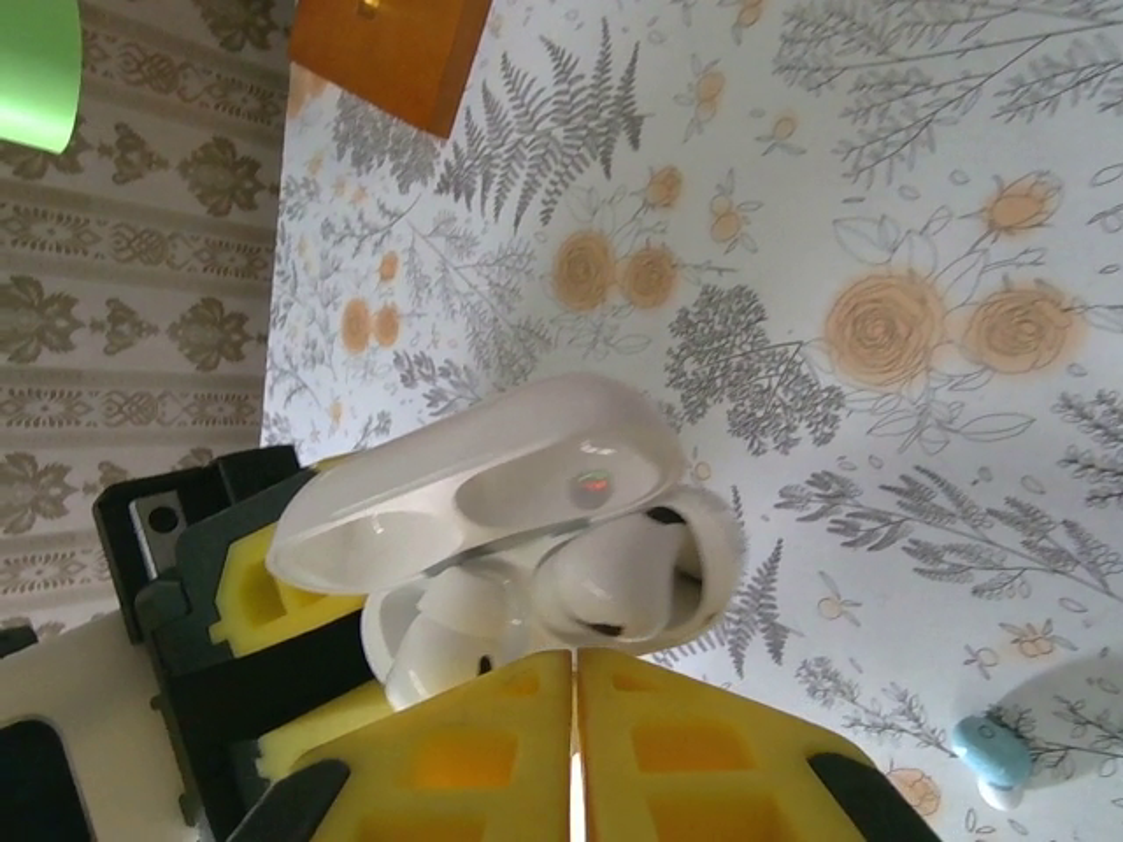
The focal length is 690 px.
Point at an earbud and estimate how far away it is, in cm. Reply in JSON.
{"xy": [606, 583], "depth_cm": 8.5}
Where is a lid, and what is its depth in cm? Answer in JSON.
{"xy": [567, 448], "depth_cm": 8.1}
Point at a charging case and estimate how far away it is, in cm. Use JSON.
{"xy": [497, 483], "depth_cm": 8.5}
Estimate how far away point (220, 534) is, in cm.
12.2
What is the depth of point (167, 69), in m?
0.565
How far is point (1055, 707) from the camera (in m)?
0.208
